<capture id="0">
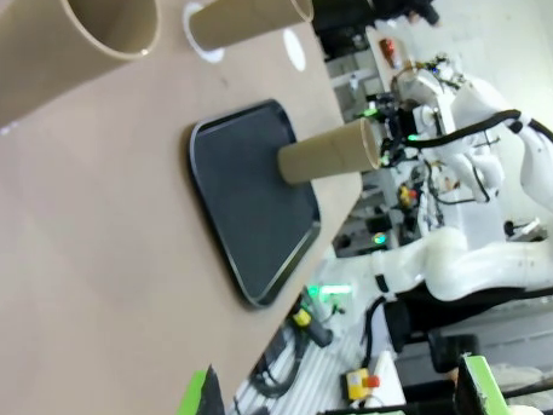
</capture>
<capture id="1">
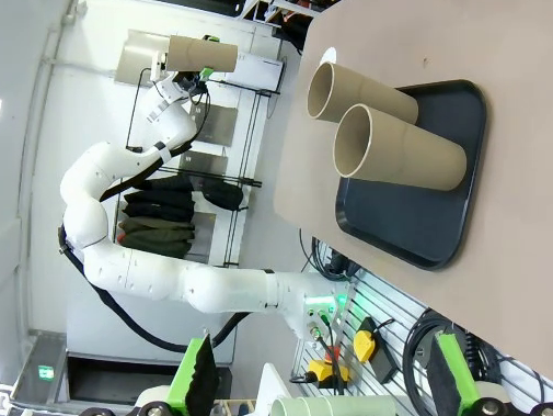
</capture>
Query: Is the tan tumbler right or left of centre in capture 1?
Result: right
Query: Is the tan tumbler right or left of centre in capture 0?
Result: left
